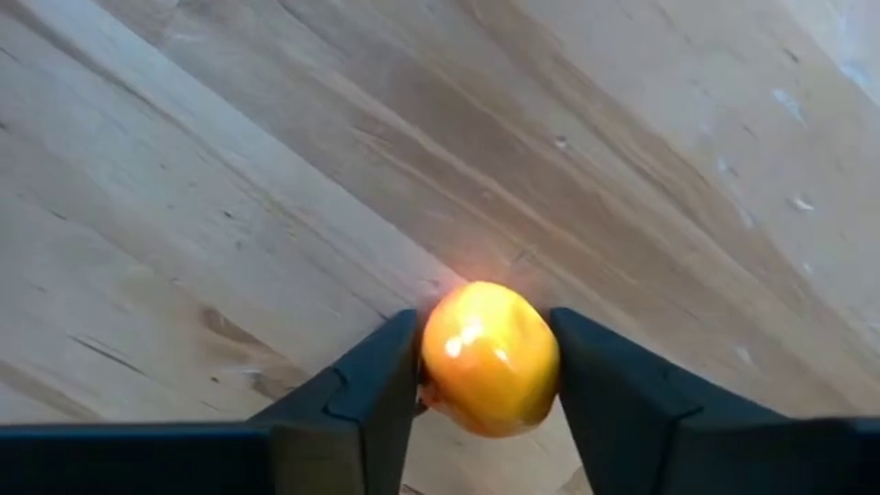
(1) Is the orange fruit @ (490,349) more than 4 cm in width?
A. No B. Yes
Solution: A. No
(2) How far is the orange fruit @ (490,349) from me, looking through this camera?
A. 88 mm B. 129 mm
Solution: A. 88 mm
